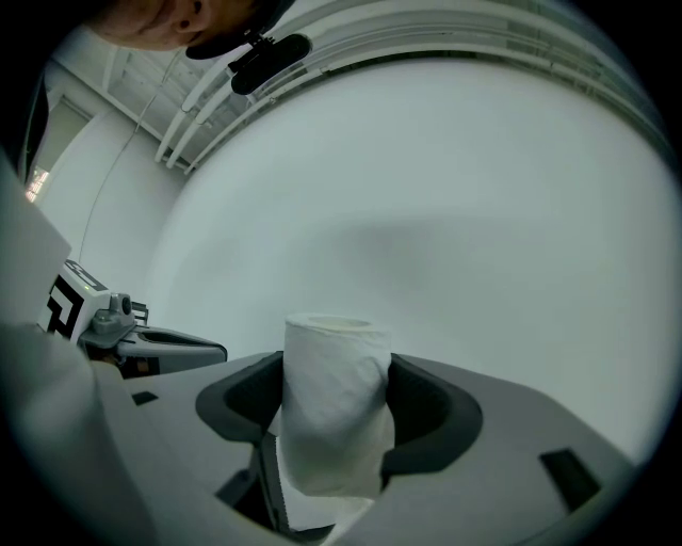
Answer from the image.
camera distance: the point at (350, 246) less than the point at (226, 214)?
Yep.
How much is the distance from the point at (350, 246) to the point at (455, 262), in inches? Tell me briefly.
It's about 4.4 in.
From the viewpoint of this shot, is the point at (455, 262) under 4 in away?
Nope.
